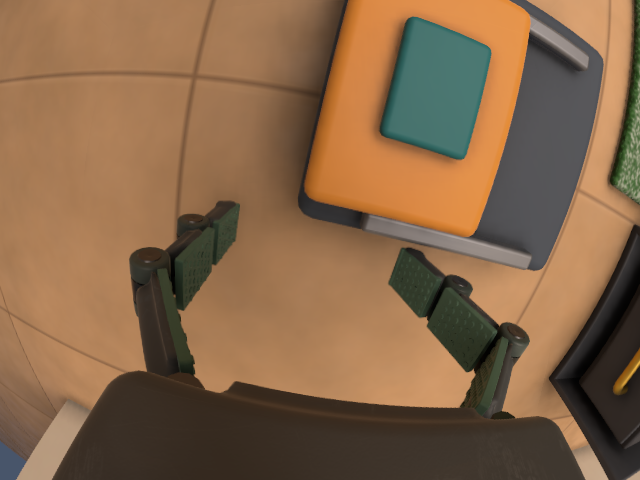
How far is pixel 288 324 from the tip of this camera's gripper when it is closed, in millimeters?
110

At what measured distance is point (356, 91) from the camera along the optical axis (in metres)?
0.10

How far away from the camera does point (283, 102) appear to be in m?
0.18

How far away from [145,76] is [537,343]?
0.45 meters

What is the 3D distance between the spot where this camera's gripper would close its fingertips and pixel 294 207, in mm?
57

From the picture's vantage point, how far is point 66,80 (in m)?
0.17

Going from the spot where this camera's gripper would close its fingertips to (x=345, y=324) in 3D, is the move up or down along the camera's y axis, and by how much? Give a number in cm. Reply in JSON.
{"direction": "down", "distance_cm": 6.5}

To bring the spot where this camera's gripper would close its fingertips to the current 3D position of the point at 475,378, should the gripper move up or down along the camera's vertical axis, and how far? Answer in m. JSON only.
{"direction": "down", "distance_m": 0.051}

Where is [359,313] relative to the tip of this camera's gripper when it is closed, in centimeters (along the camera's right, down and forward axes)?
(2.6, 5.5, 7.6)

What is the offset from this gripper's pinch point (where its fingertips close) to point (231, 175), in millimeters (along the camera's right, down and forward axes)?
(-69, -51, 34)

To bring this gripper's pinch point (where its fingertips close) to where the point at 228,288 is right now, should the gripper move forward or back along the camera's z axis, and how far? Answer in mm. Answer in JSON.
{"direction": "forward", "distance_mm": 69}

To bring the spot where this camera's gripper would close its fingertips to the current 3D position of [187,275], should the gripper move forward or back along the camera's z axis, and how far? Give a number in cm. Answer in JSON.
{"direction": "back", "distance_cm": 6.1}

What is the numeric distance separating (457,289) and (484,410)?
0.07 metres

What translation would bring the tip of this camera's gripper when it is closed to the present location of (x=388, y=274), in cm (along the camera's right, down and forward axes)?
(4.6, 2.1, 6.1)

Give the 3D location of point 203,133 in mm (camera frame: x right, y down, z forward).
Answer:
(-81, -74, 192)

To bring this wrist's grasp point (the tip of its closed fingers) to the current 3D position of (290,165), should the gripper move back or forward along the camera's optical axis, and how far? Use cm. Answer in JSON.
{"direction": "forward", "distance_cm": 3.1}

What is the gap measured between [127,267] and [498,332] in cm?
27.8

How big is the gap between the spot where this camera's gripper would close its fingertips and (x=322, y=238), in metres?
0.05

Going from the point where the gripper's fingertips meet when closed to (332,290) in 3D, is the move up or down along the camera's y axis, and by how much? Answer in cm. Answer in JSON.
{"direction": "down", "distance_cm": 3.4}

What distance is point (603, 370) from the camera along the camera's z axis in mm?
219
